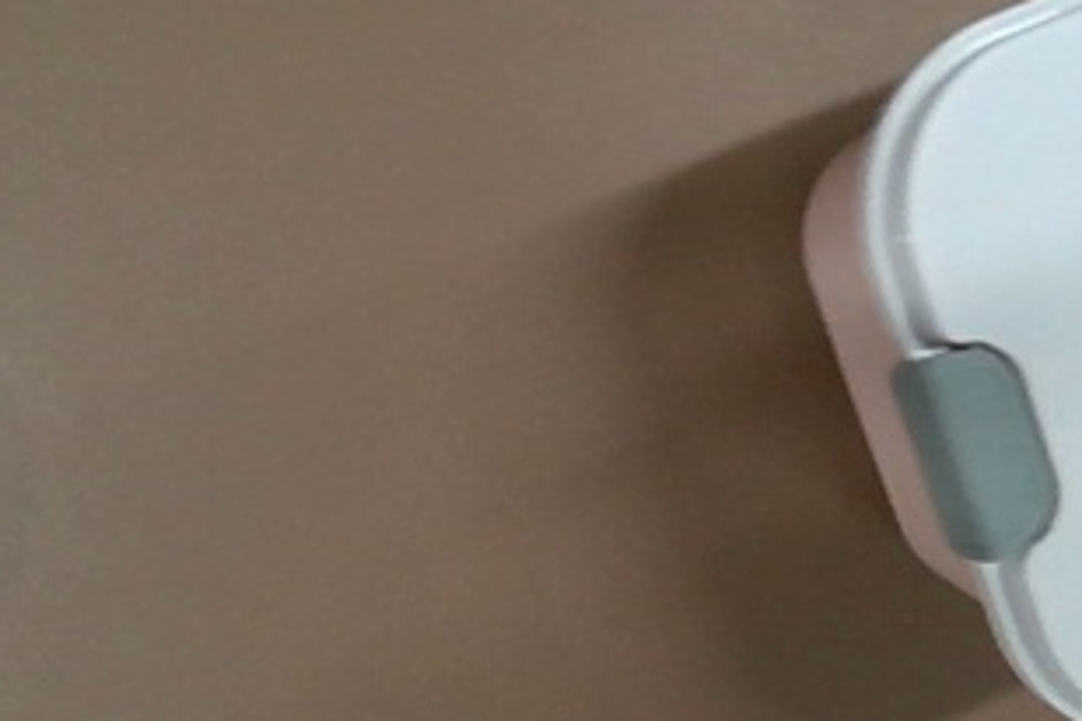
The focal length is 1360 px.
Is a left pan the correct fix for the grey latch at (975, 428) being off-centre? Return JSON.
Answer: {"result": "no"}
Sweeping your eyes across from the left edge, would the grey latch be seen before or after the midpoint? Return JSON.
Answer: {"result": "after"}
